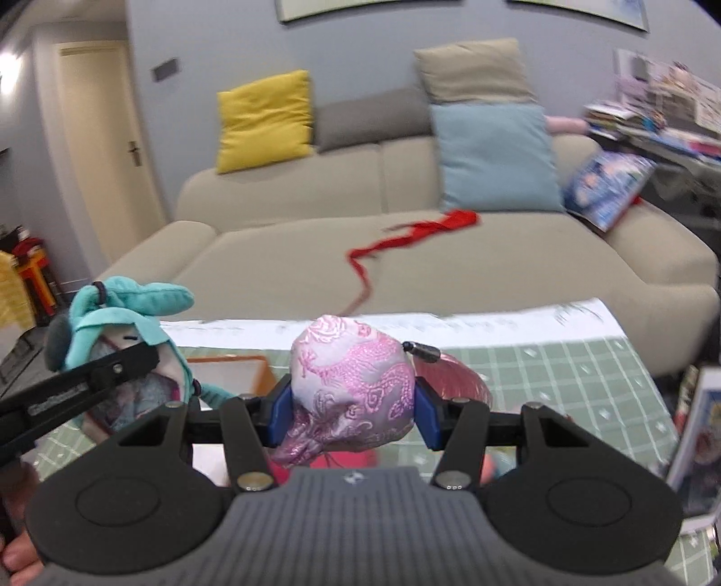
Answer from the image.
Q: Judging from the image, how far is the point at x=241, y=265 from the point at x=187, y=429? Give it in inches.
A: 37.8 inches
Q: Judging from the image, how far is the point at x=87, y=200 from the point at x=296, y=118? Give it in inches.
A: 73.5 inches
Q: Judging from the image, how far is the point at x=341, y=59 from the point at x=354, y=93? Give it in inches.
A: 6.5 inches
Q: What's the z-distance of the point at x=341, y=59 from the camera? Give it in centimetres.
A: 112.7 centimetres
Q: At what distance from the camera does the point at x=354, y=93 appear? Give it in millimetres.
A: 1202 millimetres
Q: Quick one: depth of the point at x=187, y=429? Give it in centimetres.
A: 8.3 centimetres
